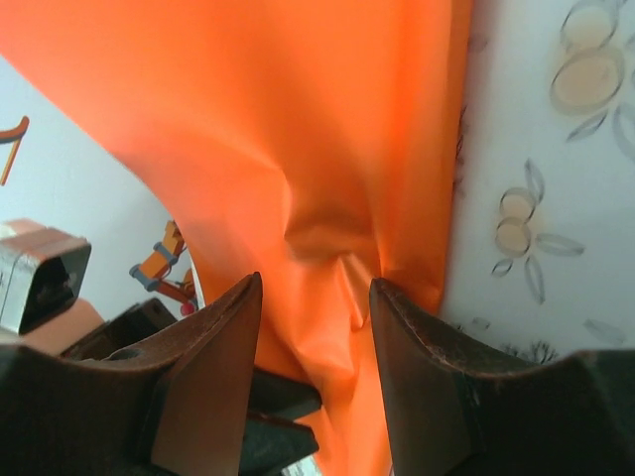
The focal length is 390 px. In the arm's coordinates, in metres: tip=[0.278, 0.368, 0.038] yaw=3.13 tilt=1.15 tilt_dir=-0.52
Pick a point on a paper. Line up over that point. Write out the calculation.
Paper: at (327, 119)
Going straight down, the gripper lands at: (349, 277)
Offset right in the image ≈ -0.007 m
Offset up in the image ≈ 0.061 m
Image right, in the arm's axes = (cos(yaw), sin(yaw)) = (cos(3.13), sin(3.13)) = (-1.000, 0.012)
Image up, in the arm's axes = (-sin(yaw), cos(yaw)) = (-0.012, -1.000)
Move = offset right * image right + offset up * image up = -0.007 * (-1.000, 0.012) + 0.061 * (-0.012, -1.000) = (0.006, -0.061) m
Goal = tip + move = (0.278, 0.368) + (0.006, -0.061) = (0.284, 0.307) m
Distance to move = sqrt(0.006^2 + (-0.061)^2) = 0.061 m
Lined up before the move (within 0.02 m)? 0.061 >= 0.02, so no
